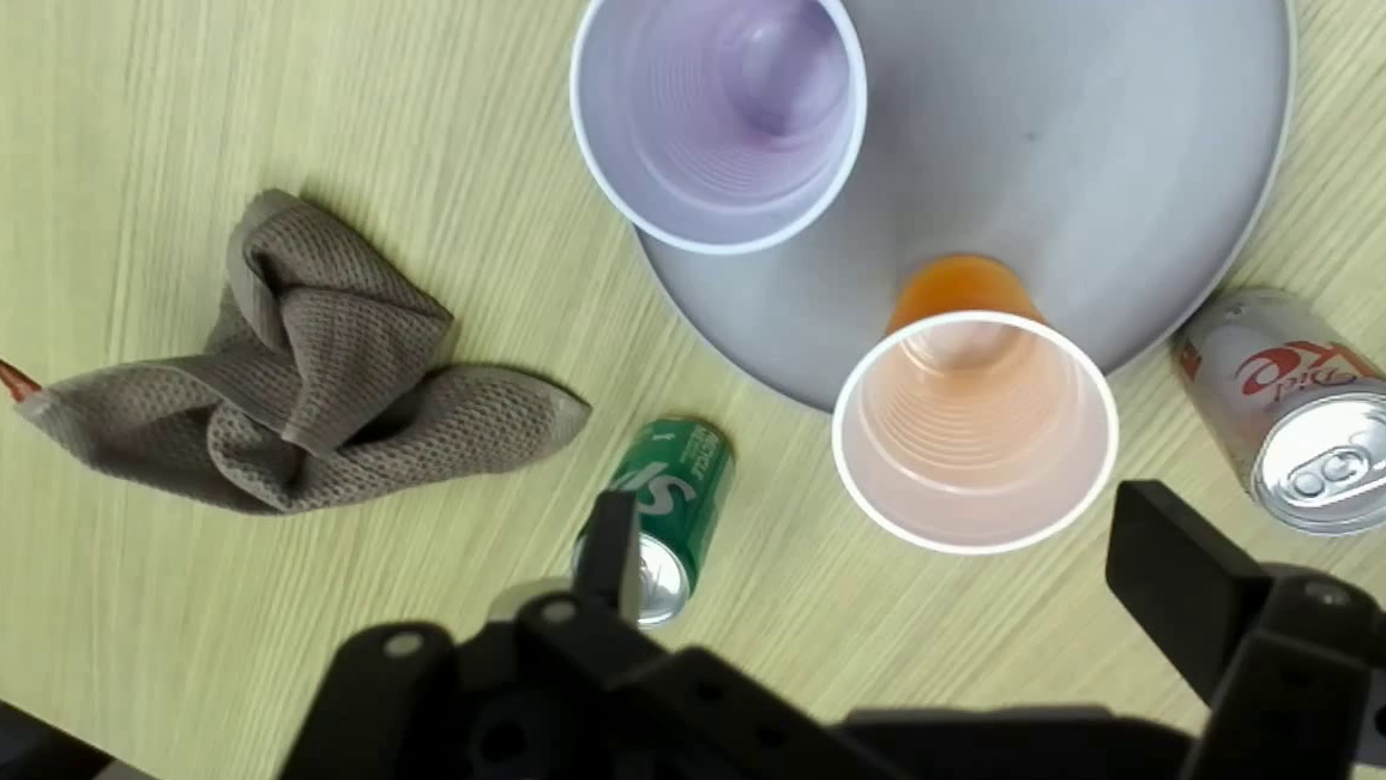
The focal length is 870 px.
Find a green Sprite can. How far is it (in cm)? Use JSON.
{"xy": [680, 492], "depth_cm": 39.4}
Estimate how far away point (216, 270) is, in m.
0.48
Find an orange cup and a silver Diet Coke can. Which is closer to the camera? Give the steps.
Orange cup: at (978, 439), depth: about 36.2 cm
Silver Diet Coke can: at (1315, 413), depth: about 28.5 cm
Depths: 28.5 < 36.2
Closer: silver Diet Coke can
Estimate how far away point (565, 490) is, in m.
0.50
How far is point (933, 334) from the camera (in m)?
0.40
